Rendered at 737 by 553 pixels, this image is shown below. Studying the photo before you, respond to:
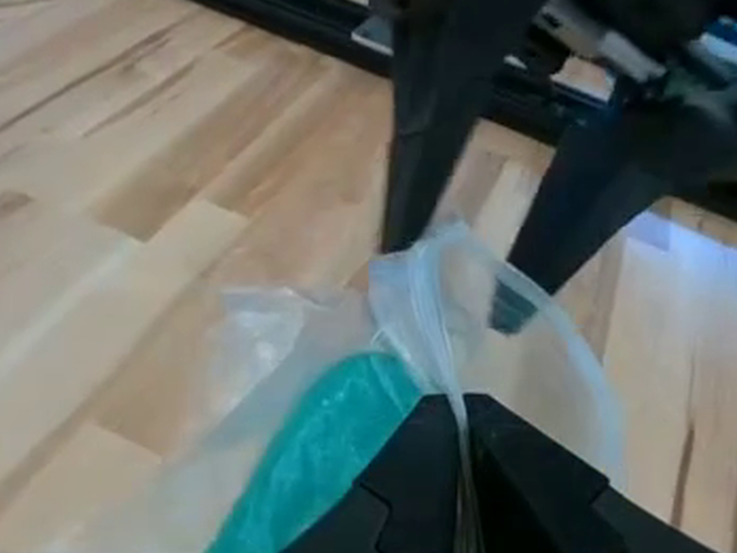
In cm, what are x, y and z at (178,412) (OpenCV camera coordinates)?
(-8.9, 6.4, 31.9)

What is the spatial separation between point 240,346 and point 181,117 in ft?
0.700

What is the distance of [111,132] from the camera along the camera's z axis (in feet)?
1.514

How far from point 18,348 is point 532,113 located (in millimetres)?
428

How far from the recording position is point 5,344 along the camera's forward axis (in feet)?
1.065

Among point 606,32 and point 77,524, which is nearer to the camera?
point 606,32

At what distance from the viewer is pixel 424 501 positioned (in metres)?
0.068

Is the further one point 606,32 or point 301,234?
point 301,234

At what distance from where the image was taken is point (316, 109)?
543mm

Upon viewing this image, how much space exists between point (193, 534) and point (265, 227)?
0.202 meters

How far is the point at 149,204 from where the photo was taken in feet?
1.375

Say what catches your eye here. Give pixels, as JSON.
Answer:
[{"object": "bandage", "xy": [316, 450]}, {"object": "clear bag", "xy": [430, 354]}]

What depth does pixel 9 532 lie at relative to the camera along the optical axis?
26.2cm

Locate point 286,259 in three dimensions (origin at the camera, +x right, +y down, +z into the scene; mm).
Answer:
(-49, -10, 410)

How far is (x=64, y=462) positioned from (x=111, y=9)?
1.416 feet

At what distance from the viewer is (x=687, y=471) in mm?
360

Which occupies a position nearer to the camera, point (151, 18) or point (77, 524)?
point (77, 524)

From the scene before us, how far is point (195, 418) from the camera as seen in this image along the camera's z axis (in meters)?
0.319
